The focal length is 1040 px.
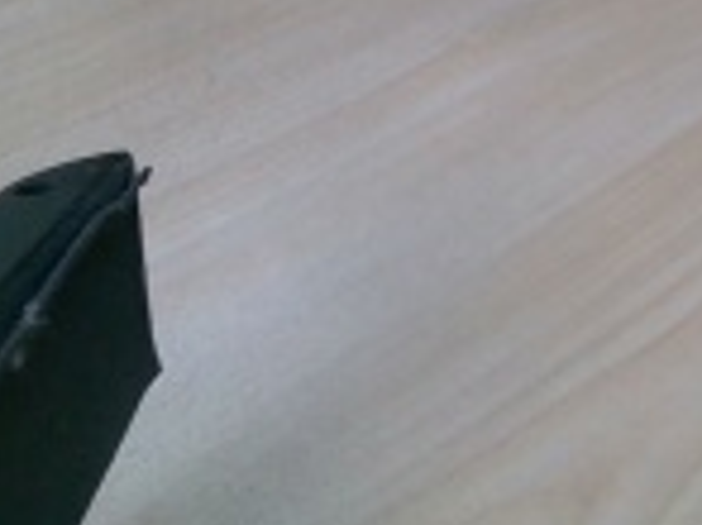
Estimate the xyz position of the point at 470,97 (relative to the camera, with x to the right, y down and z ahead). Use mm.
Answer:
(22, -31, 190)

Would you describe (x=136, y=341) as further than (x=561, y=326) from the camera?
No

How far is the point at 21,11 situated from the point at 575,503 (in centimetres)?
12.1

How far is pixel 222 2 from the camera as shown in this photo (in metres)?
0.19

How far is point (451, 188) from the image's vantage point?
0.18 metres

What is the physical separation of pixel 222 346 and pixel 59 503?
7.5cm

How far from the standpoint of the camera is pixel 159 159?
0.17 metres

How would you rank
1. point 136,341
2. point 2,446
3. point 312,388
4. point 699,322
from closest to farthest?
point 2,446, point 136,341, point 312,388, point 699,322

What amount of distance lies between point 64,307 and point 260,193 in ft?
0.30

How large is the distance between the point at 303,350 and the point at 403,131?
46 millimetres

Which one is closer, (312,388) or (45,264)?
(45,264)

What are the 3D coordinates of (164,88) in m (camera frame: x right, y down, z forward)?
(-0.031, -0.030, 0.177)

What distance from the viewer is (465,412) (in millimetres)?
163

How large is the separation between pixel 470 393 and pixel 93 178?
0.286 ft

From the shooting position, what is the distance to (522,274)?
0.18 metres

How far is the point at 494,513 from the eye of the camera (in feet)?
0.51

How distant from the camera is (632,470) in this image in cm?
16.4

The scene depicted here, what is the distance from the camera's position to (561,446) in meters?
0.16

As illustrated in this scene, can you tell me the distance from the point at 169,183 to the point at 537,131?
6.8 centimetres

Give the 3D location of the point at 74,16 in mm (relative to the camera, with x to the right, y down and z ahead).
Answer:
(-48, -43, 179)

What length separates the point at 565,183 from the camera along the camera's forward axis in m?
0.19

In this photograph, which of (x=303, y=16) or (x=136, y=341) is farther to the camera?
(x=303, y=16)

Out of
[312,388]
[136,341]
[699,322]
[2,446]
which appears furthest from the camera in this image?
[699,322]
